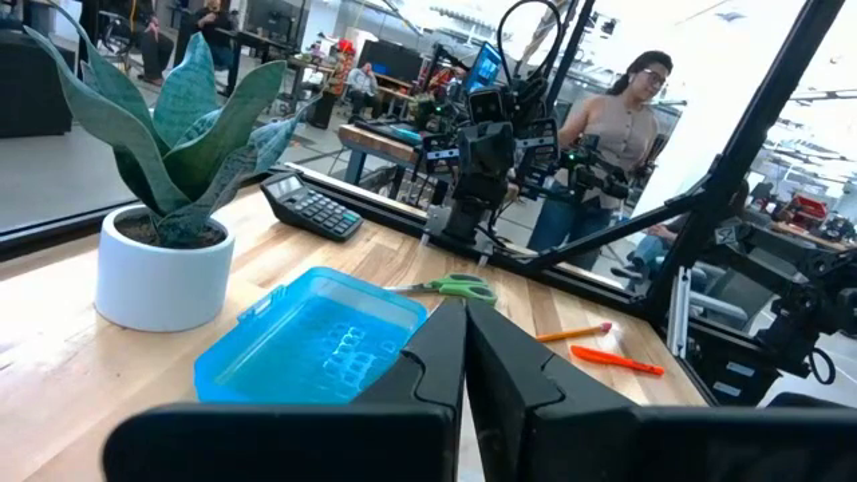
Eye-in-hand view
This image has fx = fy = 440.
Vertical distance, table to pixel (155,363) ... 0.0 inches.
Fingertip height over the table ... 7.7 inches.
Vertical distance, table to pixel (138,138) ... 6.1 inches.
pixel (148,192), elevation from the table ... 4.3 inches.
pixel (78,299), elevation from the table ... 0.0 inches.
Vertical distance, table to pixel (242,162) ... 6.0 inches.
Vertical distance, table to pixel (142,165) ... 5.2 inches.
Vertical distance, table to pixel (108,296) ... 0.8 inches.
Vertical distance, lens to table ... 9.6 inches.
